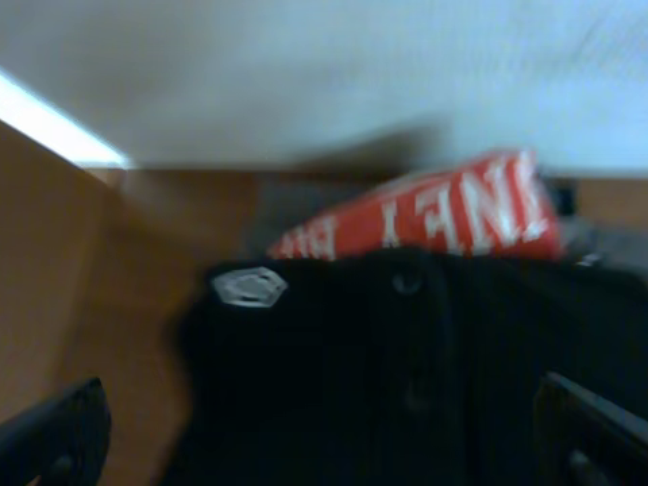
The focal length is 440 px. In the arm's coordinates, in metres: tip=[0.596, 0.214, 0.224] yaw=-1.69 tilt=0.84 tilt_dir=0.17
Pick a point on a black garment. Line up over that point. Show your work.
Black garment: pixel (366, 382)
Where the gripper would land: (380, 398)
Offset right in the picture ≈ -0.006 m
Offset up in the picture ≈ 0.005 m
Picture right, in the arm's axes = (cos(yaw), sin(yaw)) = (cos(-1.69), sin(-1.69)) = (-0.119, -0.993)
Picture up, in the arm's axes = (-sin(yaw), cos(yaw)) = (0.993, -0.119)
Move = offset right × picture right + offset up × picture up = -0.006 × (-0.119, -0.993) + 0.005 × (0.993, -0.119) = (0.006, 0.005) m
Goal = tip + move = (0.596, 0.214) + (0.006, 0.005) = (0.602, 0.219) m
Distance to move = √(0.006² + 0.005²) = 0.008 m
Lined up already (within 0.02 m)? 0.008 < 0.02, so yes
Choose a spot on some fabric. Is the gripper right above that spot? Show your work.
Fabric: pixel (474, 209)
Where the gripper would land: (380, 398)
Offset right in the picture ≈ 0.041 m
Offset up in the picture ≈ 0.085 m
Picture right, in the arm's axes = (cos(yaw), sin(yaw)) = (cos(-1.69), sin(-1.69)) = (-0.119, -0.993)
Picture up, in the arm's axes = (-sin(yaw), cos(yaw)) = (0.993, -0.119)
Move = offset right × picture right + offset up × picture up = 0.041 × (-0.119, -0.993) + 0.085 × (0.993, -0.119) = (0.080, -0.051) m
Goal = tip + move = (0.596, 0.214) + (0.080, -0.051) = (0.676, 0.163) m
Distance to move = √(0.080² + (-0.051)²) = 0.095 m
Lined up (within 0.02 m)? 0.095 ≥ 0.02, so no
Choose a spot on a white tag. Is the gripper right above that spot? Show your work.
White tag: pixel (249, 288)
Where the gripper would land: (380, 398)
Offset right in the picture ≈ -0.056 m
Offset up in the picture ≈ 0.044 m
Picture right, in the arm's axes = (cos(yaw), sin(yaw)) = (cos(-1.69), sin(-1.69)) = (-0.119, -0.993)
Picture up, in the arm's axes = (-sin(yaw), cos(yaw)) = (0.993, -0.119)
Move = offset right × picture right + offset up × picture up = -0.056 × (-0.119, -0.993) + 0.044 × (0.993, -0.119) = (0.050, 0.050) m
Goal = tip + move = (0.596, 0.214) + (0.050, 0.050) = (0.646, 0.264) m
Distance to move = √(0.050² + 0.050²) = 0.071 m
Lined up (within 0.02 m)? 0.071 ≥ 0.02, so no
